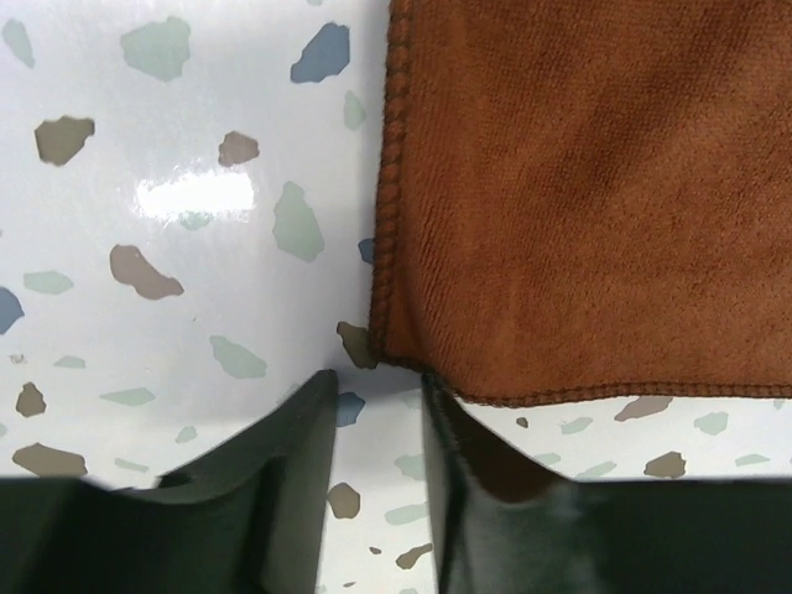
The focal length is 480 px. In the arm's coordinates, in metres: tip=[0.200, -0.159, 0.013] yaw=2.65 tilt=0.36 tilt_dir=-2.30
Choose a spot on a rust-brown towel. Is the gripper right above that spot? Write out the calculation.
Rust-brown towel: at (584, 240)
Spot straight below the gripper: (376, 372)
Error right in the picture ≈ 0.056 m
Error up in the picture ≈ 0.045 m
Picture right, in the arm's axes = (cos(yaw), sin(yaw)) = (cos(2.65), sin(2.65)) = (-0.882, 0.472)
Picture up, in the arm's axes = (-sin(yaw), cos(yaw)) = (-0.472, -0.882)
Move = error right × picture right + error up × picture up = 0.056 × (-0.882, 0.472) + 0.045 × (-0.472, -0.882) = (-0.071, -0.013) m
Goal = tip + move = (0.200, -0.159) + (-0.071, -0.013) = (0.129, -0.172) m
Distance to move = √((-0.071)² + (-0.013)²) = 0.072 m
Lined up (within 0.02 m)? 0.072 ≥ 0.02, so no
